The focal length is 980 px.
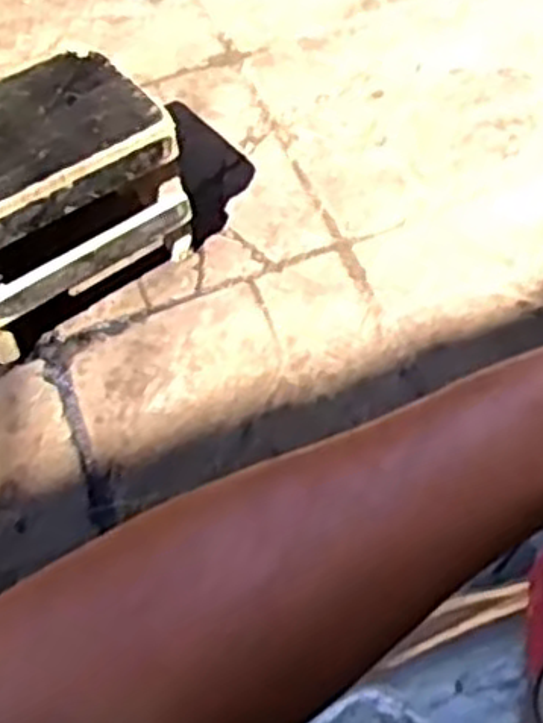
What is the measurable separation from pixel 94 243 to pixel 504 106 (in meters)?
0.67

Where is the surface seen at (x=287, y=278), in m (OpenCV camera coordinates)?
(0.022, -0.113, 1.322)

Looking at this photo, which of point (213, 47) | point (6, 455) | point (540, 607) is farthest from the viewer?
point (213, 47)

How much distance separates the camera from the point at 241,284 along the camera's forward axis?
1.31 meters

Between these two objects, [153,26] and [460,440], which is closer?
[460,440]

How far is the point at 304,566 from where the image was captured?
12.41 inches

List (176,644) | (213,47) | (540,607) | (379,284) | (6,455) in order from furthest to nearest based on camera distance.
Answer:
(213,47) → (379,284) → (6,455) → (540,607) → (176,644)

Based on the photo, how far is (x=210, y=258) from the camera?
4.349ft

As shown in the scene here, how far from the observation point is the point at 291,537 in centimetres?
31.6

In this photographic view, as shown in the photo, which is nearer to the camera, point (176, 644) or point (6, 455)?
point (176, 644)

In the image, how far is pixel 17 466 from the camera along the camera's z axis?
118.3 centimetres

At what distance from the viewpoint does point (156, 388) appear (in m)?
1.24

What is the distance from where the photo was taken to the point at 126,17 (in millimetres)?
1595

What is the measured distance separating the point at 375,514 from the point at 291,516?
28 millimetres

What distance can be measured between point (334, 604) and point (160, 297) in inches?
39.70

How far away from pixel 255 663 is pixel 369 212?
109.9 centimetres

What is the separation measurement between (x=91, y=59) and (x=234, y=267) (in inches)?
13.10

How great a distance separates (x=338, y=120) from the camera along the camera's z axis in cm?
144.8

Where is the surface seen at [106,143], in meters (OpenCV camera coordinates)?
(-0.188, -0.249, 1.096)

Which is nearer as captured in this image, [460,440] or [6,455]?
[460,440]

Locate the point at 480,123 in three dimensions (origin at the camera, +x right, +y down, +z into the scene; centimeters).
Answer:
(31.2, -35.5, 142.8)

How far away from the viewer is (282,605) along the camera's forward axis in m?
0.31

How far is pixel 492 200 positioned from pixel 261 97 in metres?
0.39
